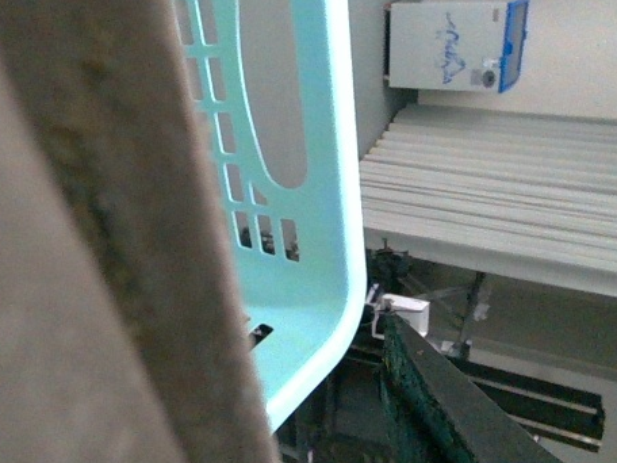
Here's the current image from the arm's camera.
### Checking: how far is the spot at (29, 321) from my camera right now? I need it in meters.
0.075 m.

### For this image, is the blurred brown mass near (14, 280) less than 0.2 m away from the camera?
Yes.

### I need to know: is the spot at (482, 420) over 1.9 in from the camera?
Yes.

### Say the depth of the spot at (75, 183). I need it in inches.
3.2 in.

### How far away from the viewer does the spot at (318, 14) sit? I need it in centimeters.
20.6 cm.

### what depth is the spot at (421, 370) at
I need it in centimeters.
8.4 cm.

